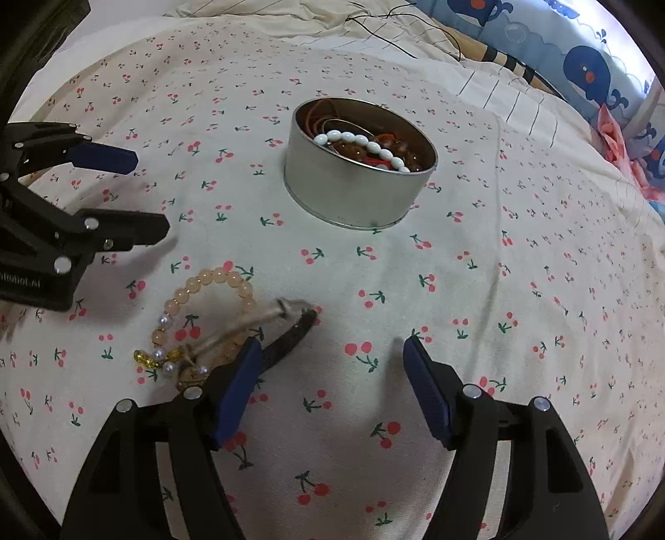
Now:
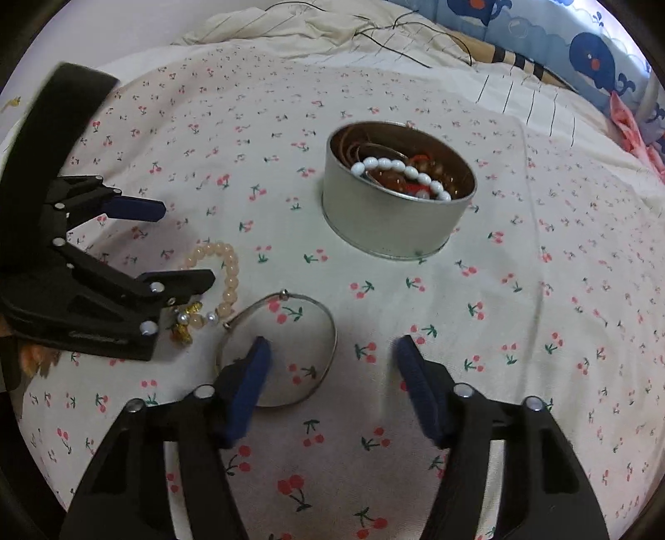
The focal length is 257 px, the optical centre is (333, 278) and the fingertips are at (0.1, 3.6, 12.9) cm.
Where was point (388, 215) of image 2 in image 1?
[345, 184]
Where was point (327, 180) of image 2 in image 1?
[290, 149]
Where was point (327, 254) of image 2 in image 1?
[283, 218]
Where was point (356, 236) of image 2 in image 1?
[313, 204]
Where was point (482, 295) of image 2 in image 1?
[435, 268]
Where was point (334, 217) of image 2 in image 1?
[294, 185]
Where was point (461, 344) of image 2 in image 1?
[411, 313]
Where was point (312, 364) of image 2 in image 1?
[260, 325]
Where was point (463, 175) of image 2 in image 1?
[427, 155]
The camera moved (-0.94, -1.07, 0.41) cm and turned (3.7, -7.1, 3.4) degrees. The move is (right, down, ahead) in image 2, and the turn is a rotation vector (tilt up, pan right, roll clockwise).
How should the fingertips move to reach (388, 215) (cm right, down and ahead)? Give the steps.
Same point in image 1: (345, 184)
Lens distortion: too large to triangulate
Depth: about 12.9 cm
Right of the camera: about 2.9 cm
Down from the camera: about -3.3 cm
From the fingertips = (right, down, depth) - fingertips = (2.9, -3.3, 12.9) - (0.1, 3.6, 12.9) = (2.8, -6.9, 0.0) cm
If I closed now, would that point be between the fingertips? no
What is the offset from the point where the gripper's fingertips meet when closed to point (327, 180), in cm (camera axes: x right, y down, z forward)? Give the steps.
Same point in image 1: (290, 149)
Lens distortion: too large to triangulate
Depth: about 14.7 cm
Right of the camera: about -0.4 cm
Down from the camera: about -5.9 cm
From the fingertips = (right, down, depth) - fingertips = (-0.4, -5.9, 14.7) - (0.1, 3.6, 12.9) = (-0.5, -9.5, 1.8) cm
If I closed now, would that point be between the fingertips? no
